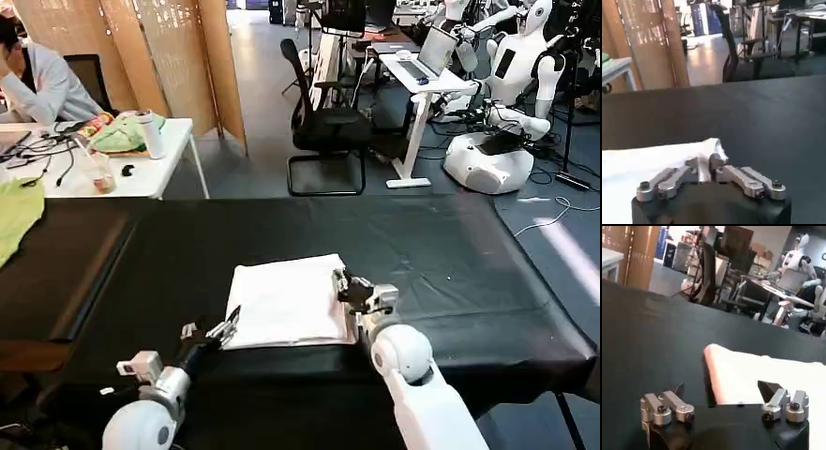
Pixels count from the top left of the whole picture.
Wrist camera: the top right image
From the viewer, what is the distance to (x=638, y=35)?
2095mm

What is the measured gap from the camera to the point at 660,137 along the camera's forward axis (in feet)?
1.120

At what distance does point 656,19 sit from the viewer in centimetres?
224.7

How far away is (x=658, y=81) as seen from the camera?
2397 millimetres

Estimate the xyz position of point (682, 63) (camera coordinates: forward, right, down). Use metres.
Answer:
(2.201, -0.353, -0.538)

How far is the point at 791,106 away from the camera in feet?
1.246

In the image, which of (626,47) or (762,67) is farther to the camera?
(626,47)

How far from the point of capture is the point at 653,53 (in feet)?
7.499

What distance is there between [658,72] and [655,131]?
2.158 meters

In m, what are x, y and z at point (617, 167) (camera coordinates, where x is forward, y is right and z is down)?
(0.271, -0.138, 0.080)

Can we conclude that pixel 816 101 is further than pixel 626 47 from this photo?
No

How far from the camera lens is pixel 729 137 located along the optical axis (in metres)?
0.317

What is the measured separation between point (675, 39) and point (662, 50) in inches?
13.89

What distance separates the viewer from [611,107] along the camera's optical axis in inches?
19.41

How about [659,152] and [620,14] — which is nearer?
[659,152]

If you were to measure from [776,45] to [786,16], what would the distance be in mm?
303

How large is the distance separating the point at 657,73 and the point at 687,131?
2.181m
